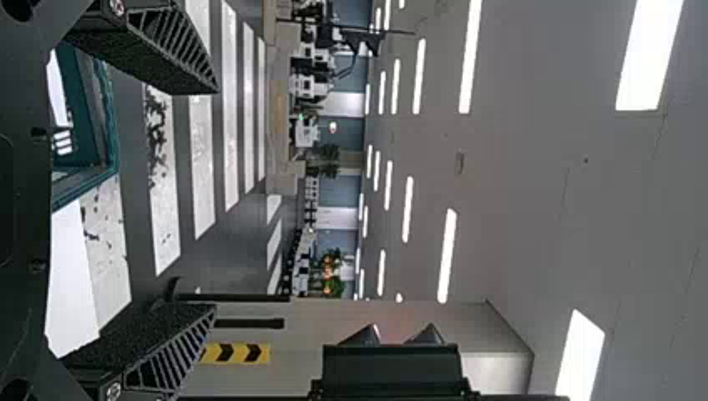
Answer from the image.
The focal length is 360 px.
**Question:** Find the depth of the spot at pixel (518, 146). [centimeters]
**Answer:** Roughly 295.3 centimeters.

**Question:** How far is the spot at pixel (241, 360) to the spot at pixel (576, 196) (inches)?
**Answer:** Around 96.1 inches, point to point.

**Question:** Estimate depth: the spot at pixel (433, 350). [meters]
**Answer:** Looks like 1.869 meters.

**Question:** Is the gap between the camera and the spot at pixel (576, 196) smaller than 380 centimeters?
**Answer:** yes

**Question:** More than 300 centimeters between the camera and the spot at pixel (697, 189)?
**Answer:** no

